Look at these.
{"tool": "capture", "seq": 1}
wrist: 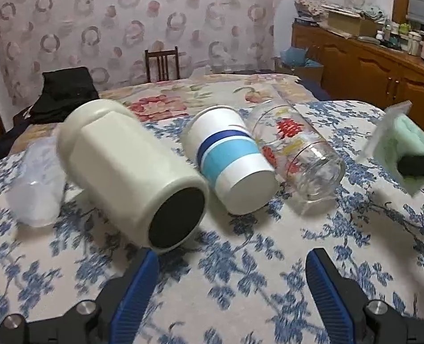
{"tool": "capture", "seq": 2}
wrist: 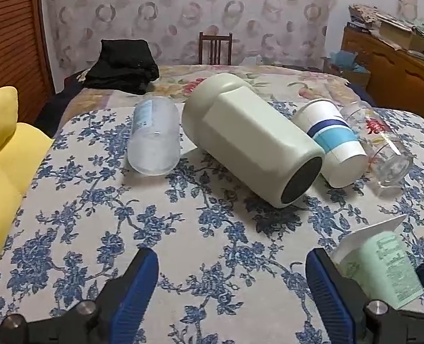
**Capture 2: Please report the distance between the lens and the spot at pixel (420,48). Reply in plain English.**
About 1.259 meters.

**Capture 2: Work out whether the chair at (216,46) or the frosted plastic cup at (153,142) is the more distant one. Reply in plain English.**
The chair is the farther one.

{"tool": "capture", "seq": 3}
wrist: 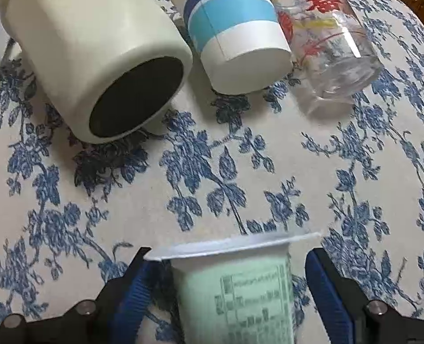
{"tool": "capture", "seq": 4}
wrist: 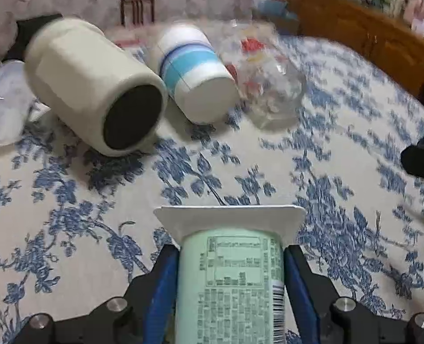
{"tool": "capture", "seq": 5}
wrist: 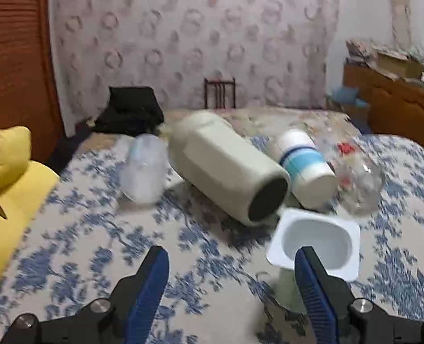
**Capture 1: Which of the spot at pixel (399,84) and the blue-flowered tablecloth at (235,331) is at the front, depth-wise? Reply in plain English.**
The blue-flowered tablecloth at (235,331) is closer.

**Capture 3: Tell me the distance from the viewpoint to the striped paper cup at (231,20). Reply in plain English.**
Around 0.127 meters.

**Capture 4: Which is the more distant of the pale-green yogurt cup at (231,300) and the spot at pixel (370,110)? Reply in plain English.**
The spot at pixel (370,110) is the more distant one.

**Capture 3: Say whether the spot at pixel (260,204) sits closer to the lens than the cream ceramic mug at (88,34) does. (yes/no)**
no

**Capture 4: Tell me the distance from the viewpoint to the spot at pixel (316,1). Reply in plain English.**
About 1.456 meters.

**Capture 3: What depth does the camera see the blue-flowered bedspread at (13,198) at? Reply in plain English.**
I'd estimate 0.129 meters.

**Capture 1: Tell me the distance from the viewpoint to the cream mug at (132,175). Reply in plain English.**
0.174 meters or so.

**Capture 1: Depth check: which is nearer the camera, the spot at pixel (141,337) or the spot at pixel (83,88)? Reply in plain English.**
It looks like the spot at pixel (141,337) is nearer.

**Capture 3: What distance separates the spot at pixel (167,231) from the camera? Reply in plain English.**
I'd estimate 0.137 meters.

